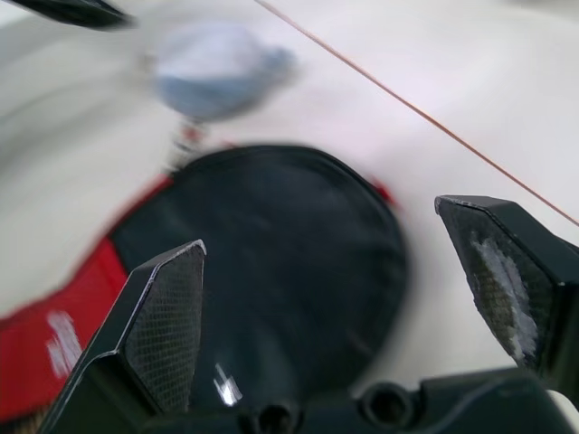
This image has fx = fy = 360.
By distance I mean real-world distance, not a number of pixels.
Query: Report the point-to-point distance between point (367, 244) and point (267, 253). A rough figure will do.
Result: approx. 2 in
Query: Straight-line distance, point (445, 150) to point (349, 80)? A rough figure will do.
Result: approx. 4 in
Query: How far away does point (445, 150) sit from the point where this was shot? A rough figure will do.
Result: approx. 10 in
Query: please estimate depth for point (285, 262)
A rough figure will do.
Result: approx. 8 in
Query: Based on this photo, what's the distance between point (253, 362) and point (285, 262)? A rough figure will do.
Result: approx. 2 in
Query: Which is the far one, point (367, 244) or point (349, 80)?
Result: point (349, 80)
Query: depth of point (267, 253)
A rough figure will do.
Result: approx. 8 in
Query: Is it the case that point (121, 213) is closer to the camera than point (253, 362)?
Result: no
